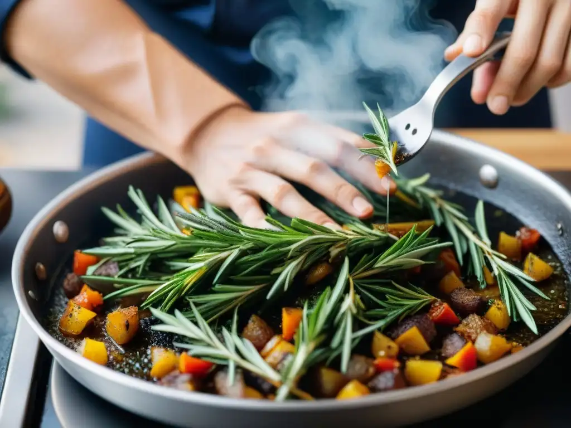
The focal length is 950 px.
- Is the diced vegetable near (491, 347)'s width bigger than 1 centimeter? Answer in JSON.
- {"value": true}
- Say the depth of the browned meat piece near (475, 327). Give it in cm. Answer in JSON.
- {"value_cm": 59.2}
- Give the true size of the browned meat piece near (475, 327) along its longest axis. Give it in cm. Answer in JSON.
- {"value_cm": 2.5}
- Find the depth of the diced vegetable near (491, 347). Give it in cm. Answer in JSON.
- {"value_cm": 57.5}
